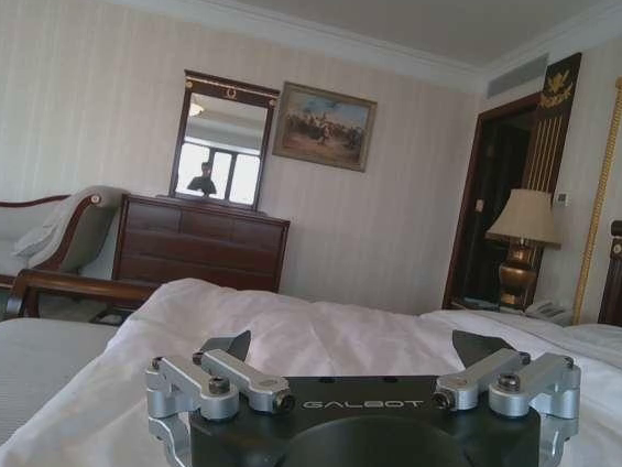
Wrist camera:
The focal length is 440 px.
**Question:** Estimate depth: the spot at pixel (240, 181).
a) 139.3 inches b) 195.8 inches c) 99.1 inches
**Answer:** a) 139.3 inches

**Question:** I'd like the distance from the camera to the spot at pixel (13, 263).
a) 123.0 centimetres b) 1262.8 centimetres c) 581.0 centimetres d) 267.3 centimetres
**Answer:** d) 267.3 centimetres

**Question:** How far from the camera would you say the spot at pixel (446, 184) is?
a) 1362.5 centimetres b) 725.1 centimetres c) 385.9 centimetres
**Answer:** c) 385.9 centimetres

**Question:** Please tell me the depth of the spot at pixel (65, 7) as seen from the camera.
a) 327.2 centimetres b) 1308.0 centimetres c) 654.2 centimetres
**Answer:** a) 327.2 centimetres

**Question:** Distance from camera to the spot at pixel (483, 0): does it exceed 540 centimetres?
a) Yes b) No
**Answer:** b) No

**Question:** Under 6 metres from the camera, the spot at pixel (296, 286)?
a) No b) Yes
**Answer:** b) Yes

